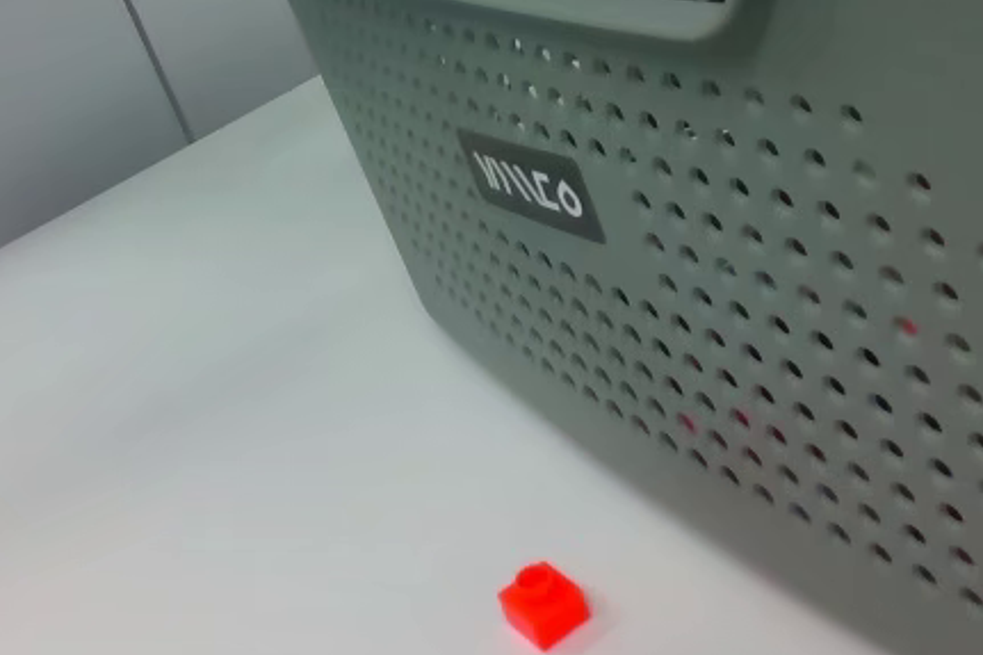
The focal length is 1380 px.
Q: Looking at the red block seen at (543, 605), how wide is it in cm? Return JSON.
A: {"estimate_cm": 1.8}
